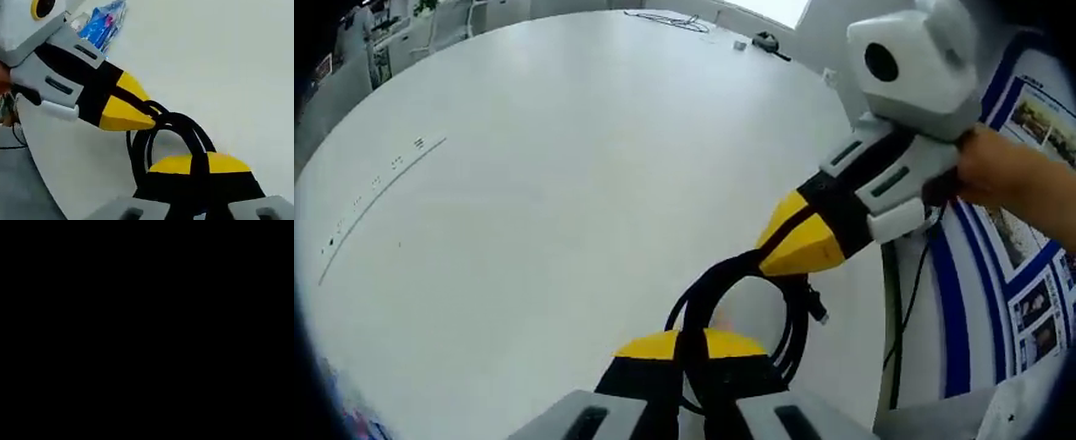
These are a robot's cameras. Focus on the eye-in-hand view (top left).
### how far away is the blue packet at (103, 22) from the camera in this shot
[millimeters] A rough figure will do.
391

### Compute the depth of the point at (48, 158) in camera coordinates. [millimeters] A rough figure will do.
337

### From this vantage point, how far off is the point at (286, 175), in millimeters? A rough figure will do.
122

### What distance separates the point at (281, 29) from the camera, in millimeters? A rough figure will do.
169

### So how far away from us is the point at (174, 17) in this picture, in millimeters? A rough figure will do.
290

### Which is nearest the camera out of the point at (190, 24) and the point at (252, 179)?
point at (252, 179)

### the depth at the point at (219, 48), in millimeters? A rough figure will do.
214

